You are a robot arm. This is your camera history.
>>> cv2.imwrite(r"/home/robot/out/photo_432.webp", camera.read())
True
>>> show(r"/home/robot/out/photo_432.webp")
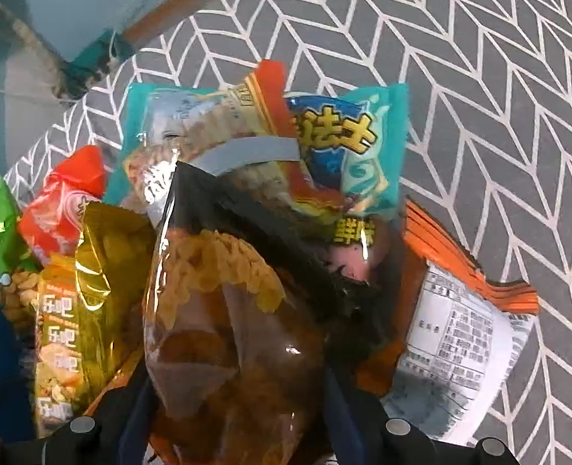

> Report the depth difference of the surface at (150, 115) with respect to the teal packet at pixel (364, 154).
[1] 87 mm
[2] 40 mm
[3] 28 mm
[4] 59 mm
3
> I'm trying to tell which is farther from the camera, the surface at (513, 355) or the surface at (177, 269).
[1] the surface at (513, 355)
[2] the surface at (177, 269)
1
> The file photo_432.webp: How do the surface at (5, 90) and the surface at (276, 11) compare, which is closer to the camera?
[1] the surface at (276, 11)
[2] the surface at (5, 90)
1
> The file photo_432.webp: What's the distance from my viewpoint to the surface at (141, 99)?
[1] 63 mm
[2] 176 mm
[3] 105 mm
2
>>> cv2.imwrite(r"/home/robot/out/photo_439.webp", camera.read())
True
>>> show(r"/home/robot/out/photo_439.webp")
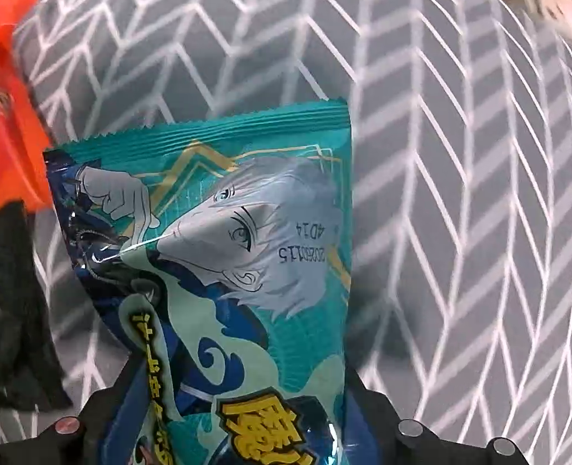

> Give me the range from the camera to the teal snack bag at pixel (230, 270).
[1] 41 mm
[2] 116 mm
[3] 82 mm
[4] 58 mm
3
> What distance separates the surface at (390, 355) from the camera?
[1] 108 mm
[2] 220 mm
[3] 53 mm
1
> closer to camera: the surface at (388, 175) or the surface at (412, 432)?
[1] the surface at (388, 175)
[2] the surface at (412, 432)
2
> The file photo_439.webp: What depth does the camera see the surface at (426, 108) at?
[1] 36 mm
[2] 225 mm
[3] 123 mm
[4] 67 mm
3
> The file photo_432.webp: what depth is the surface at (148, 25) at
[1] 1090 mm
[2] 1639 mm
1
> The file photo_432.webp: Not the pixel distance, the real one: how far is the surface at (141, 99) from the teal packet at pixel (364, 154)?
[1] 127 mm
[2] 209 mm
1
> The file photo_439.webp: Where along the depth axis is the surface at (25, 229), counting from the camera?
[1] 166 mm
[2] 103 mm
2
